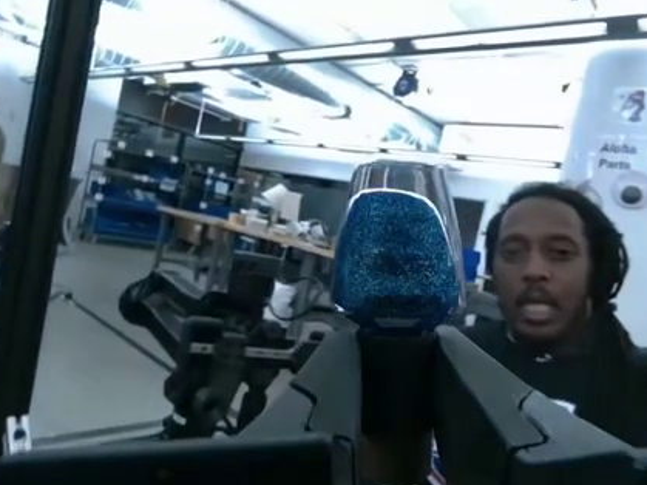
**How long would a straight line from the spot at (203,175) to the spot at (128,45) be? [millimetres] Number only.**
1368

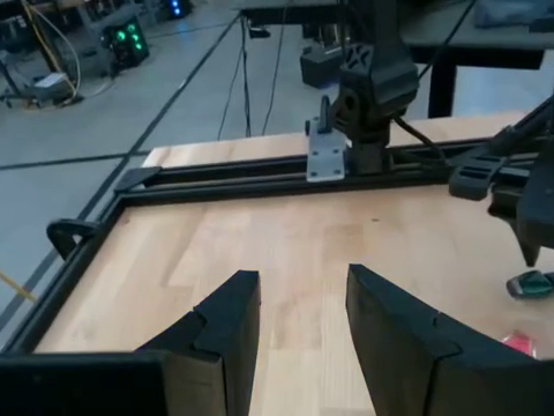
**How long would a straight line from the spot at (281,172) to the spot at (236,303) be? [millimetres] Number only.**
472

